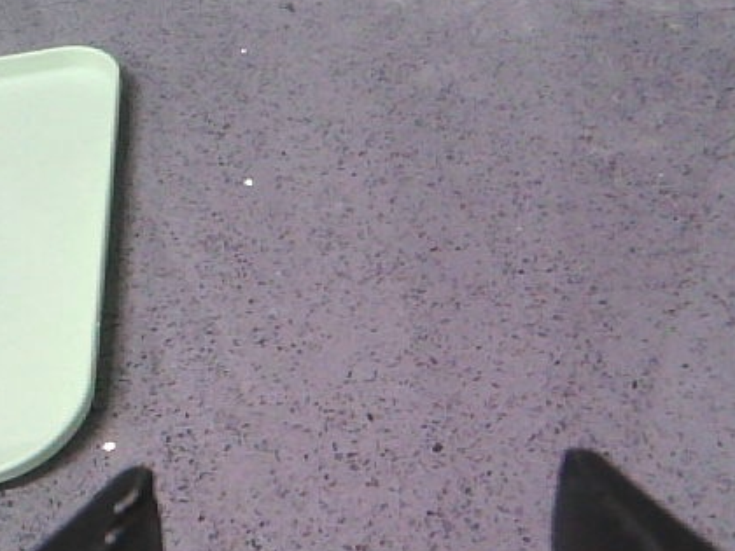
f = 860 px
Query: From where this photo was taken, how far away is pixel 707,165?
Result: 0.378 m.
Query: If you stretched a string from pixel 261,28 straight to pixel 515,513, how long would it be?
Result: 0.322 m.
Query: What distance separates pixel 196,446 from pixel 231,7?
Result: 0.299 m.
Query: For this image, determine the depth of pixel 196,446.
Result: 0.305 m.
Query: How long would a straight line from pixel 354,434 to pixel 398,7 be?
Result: 0.281 m.
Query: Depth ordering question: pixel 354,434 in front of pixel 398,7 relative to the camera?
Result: Yes.
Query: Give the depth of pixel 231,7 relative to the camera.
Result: 0.509 m.
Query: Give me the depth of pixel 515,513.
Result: 0.278 m.
